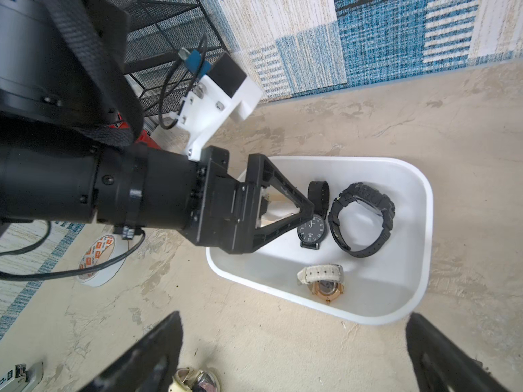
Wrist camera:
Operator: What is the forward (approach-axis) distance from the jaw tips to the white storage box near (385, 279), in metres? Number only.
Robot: 0.13
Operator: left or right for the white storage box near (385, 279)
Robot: right
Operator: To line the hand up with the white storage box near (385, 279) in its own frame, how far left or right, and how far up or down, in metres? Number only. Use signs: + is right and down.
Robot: 0.10, 0.10
